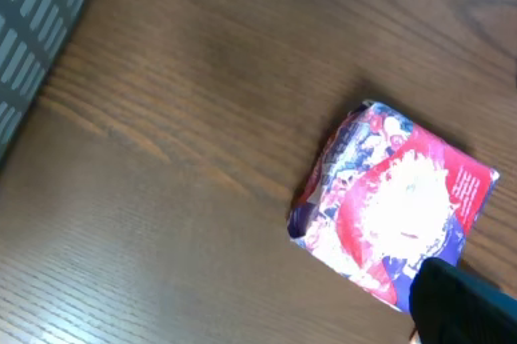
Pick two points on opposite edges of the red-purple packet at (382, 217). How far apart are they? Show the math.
Actual size ≈ 13.0 cm
Opposite edges: (347, 276), (432, 135)
Size in pixels = √((432 - 347)² + (276 - 135)²) = 165 px
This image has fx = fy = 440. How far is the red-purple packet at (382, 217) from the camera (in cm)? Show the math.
Distance = focal length · actual size / size in pixels = 440 · 13.0 / 165 = 34.7 cm
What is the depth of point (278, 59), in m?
0.402
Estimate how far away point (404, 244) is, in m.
0.319
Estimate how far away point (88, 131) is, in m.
0.379
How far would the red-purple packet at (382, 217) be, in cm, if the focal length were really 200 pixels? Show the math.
Distance = focal length · actual size / size in pixels = 200 · 13.0 / 165 = 15.8 cm
